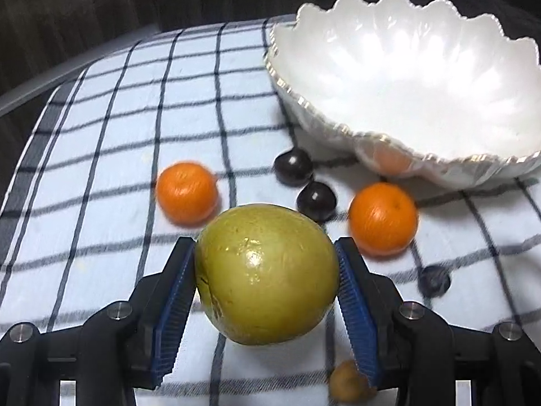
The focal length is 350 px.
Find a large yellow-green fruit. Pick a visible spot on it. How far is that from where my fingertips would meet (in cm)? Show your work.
Where the fingertips would meet: pixel (262, 247), depth ≈ 13.1 cm
Large yellow-green fruit: pixel (267, 266), depth ≈ 8.9 cm
Ahead = object depth − fingertip depth = 8.9 − 13.1 = -4.2 cm
Right of the fingertips ≈ 0.1 cm
Down from the fingertips ≈ -0.6 cm
Distance = √(ahead² + right² + down²) = √((-4.2)² + 0.1² + (-0.6)²) = 4.2 cm
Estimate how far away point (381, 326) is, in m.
0.067
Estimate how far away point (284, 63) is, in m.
0.302
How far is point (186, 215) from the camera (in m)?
0.227
